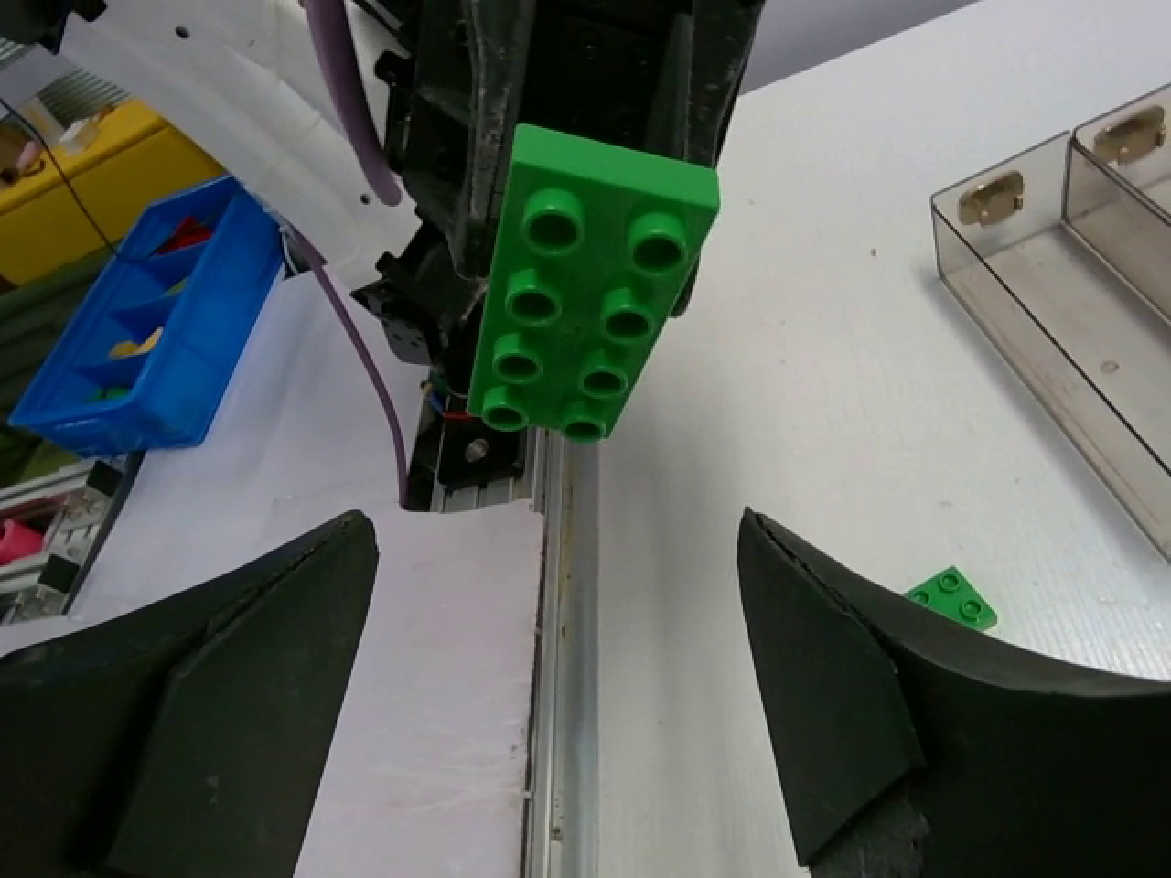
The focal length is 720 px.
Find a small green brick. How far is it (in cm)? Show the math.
Pixel: (604, 224)
Edges: (490, 273), (672, 304)
Size in the image = √((672 − 490)² + (304 − 273)²) = 185 px
Actual size ≈ 3.0 cm
Distance from the camera = focal length × actual size ÷ size in the image = 720 × 3.0 ÷ 185 = 11.7 cm
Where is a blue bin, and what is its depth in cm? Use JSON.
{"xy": [176, 383], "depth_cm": 70.5}
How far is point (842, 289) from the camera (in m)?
0.490
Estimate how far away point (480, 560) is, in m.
0.493
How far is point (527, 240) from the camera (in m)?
0.107
